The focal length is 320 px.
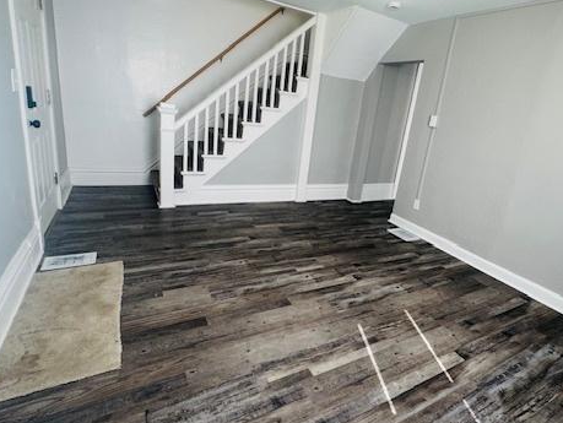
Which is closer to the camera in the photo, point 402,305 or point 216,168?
point 402,305

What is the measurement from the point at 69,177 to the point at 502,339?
4.60 m

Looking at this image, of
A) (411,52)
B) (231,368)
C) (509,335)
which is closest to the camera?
(231,368)

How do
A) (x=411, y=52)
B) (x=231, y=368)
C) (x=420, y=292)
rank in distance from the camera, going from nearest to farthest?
(x=231, y=368) → (x=420, y=292) → (x=411, y=52)

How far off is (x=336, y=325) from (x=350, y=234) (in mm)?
1523

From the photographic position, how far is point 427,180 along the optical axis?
335 centimetres

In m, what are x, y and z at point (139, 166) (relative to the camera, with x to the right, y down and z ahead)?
(-1.81, -0.61, 4.40)

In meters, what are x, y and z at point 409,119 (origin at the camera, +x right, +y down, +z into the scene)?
(1.87, -1.34, 4.38)

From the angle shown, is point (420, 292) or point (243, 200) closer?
point (420, 292)

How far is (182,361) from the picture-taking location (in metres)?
1.72

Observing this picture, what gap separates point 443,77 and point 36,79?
3706mm

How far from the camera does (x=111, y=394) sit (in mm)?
1546

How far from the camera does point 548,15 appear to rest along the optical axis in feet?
7.20

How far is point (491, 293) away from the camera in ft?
8.05

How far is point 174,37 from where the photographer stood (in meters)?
4.05

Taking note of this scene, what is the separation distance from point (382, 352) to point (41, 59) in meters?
3.66

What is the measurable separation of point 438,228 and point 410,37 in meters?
2.21

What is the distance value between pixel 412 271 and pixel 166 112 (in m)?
2.84

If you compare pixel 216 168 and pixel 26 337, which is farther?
pixel 216 168

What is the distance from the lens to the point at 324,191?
455 centimetres

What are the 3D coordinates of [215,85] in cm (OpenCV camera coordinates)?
(-86, -173, 440)

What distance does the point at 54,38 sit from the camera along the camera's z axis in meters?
3.55

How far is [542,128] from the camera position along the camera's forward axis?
230 cm
